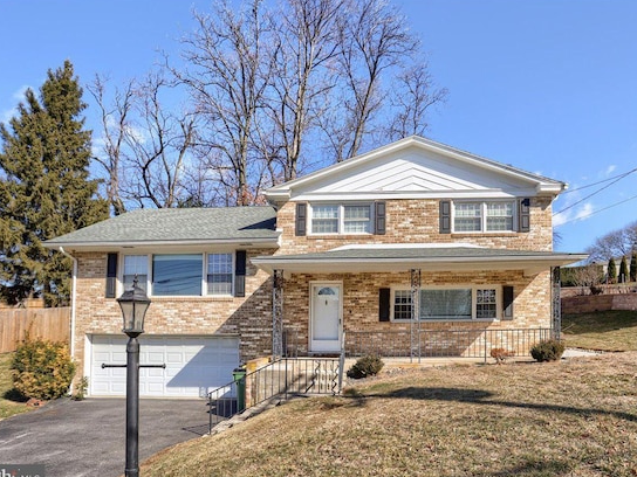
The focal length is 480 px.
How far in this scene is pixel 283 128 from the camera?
30.1 metres

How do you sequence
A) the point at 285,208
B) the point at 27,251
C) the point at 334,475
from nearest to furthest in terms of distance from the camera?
the point at 334,475, the point at 285,208, the point at 27,251

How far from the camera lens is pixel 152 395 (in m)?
16.1

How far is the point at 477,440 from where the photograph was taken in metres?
6.32

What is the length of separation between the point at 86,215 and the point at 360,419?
956 inches

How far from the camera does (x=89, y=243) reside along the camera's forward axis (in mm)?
15761

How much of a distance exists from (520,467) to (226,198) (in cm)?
2697

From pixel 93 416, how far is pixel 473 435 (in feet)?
37.1

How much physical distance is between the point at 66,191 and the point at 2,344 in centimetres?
987

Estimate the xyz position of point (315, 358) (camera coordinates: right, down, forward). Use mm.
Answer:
(-75, 3368, 13592)

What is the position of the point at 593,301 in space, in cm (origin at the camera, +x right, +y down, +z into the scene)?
(1292, 295, 2227)

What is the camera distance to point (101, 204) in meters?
28.1

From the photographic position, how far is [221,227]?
16.5 metres

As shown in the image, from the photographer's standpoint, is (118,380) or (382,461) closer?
(382,461)

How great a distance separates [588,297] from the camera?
74.0 feet

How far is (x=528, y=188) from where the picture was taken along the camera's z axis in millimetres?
14485

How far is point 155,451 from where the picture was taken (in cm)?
1033

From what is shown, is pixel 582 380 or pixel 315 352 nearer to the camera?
pixel 582 380

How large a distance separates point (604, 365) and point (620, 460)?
5730 mm

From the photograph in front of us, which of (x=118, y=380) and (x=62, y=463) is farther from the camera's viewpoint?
(x=118, y=380)

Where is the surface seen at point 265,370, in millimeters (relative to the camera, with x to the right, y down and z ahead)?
(-1333, 3316, 12245)

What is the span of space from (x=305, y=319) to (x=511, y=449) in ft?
30.8

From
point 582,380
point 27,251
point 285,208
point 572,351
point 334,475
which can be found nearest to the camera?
point 334,475
